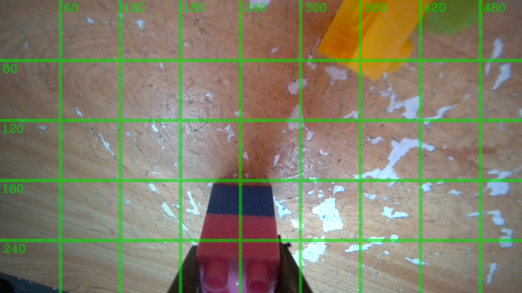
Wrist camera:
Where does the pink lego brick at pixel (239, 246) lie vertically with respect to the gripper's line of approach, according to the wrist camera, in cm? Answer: up: 2.0
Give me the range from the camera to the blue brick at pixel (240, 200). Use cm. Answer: 9.4
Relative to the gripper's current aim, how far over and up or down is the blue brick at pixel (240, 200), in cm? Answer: left: 0.0 and up: 2.2
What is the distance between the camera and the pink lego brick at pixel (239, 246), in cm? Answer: 7.8
